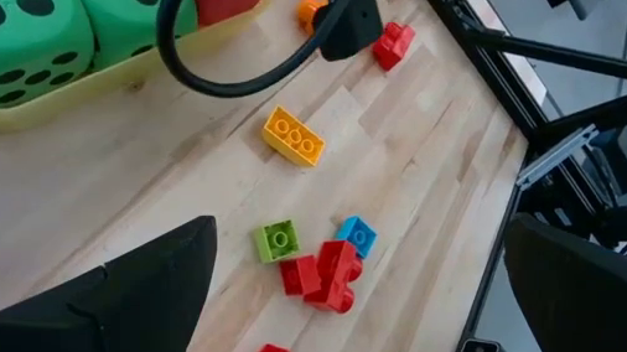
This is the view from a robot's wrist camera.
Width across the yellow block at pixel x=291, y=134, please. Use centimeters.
Somewhere near 3.9 centimeters.
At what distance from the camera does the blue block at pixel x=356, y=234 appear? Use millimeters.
About 405 millimeters from the camera.
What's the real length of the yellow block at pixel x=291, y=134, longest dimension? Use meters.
close to 0.064 meters
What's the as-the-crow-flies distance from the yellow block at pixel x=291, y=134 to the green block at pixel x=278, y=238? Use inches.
approx 4.1 inches
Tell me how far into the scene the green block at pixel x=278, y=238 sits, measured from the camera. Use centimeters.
I'd estimate 36.3 centimeters.
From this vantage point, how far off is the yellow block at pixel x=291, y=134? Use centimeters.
Looks like 40.0 centimeters.
